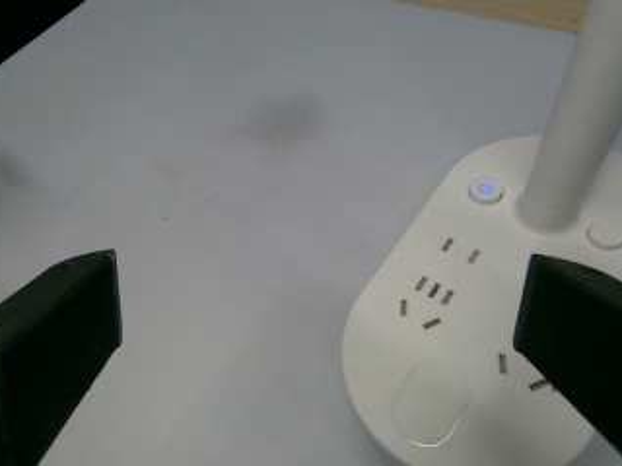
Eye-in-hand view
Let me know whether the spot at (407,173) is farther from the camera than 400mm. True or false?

False

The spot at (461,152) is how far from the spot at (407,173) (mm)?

35mm

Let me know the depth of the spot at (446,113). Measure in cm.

28.5cm

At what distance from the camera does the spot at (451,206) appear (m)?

0.214m

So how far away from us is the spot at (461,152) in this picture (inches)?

10.5in

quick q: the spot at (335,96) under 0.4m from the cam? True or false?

True

